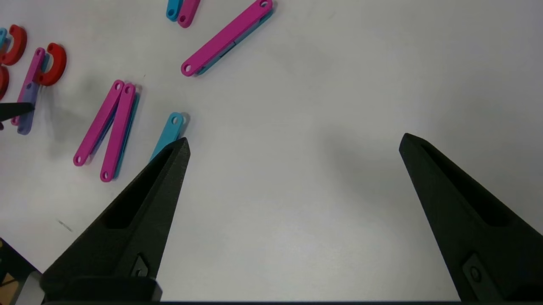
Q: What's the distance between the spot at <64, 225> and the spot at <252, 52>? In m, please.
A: Approx. 0.343 meters.
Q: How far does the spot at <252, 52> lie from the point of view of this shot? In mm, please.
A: Approx. 311 millimeters.
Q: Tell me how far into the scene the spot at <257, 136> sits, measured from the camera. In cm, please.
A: Approx. 29.3 centimeters.
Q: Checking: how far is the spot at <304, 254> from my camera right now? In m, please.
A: Approx. 0.258 meters.
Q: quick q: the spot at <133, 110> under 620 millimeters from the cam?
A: Yes.
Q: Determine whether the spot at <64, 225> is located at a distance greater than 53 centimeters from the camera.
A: No.
